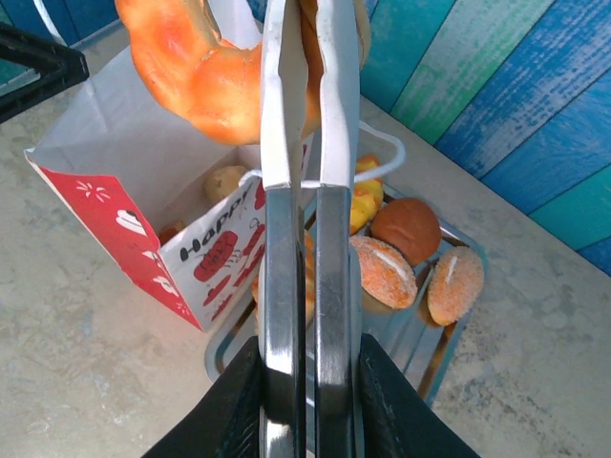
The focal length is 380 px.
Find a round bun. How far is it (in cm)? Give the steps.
Pixel: (406, 223)
Edge pixels: (382, 207), (437, 248)
Apparent size = sqrt((437 - 382)**2 + (248 - 207)**2) = 69 px
Real size ~ 8.9 cm
Distance from the camera = focal length * real size / apparent size = 380 * 8.9 / 69 = 49.0 cm
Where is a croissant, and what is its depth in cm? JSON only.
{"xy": [202, 78], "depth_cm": 13.8}
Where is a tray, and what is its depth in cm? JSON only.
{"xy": [421, 347], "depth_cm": 47.7}
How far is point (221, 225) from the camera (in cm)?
24.3
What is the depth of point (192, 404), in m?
0.407
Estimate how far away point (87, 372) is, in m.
0.401
